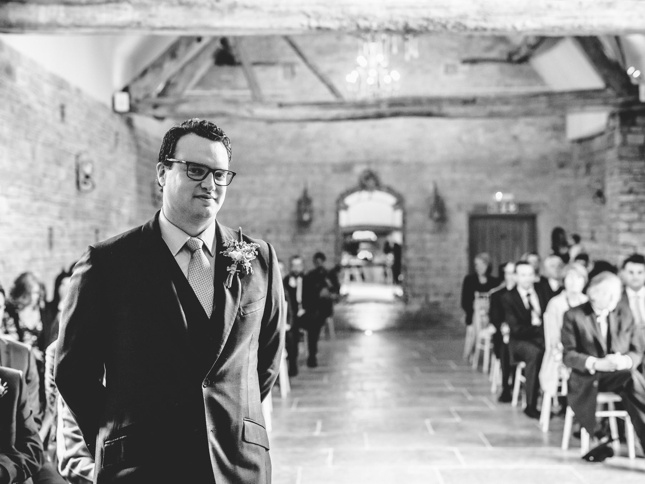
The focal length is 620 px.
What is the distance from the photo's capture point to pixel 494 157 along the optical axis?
11.1 metres

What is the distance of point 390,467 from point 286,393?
216 cm

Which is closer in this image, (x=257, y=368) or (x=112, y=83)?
(x=257, y=368)

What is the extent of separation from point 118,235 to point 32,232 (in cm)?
488

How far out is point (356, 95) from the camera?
35.2ft

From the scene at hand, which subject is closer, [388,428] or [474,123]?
[388,428]

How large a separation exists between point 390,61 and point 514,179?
3.07 metres

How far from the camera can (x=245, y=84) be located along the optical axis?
11330 millimetres

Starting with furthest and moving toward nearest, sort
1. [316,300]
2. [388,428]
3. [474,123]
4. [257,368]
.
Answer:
[474,123], [316,300], [388,428], [257,368]

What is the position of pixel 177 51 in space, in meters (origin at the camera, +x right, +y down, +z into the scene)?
(-2.08, -2.72, 8.86)

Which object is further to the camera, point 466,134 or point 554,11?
point 466,134

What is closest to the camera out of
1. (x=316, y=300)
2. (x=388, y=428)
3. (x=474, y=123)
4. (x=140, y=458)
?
(x=140, y=458)

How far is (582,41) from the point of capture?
8342 millimetres

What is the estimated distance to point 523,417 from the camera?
4958 mm

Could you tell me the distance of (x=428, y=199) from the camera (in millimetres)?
11088

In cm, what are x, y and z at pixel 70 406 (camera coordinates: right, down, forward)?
(-61, 40, 150)

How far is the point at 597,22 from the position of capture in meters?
5.02

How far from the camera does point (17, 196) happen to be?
18.4ft

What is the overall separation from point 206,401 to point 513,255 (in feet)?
34.2

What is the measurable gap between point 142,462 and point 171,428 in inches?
3.8

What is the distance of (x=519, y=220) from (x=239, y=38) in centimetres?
602

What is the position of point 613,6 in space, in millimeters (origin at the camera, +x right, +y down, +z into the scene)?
(2387, -1928, 5035)

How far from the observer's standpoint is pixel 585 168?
10541 millimetres
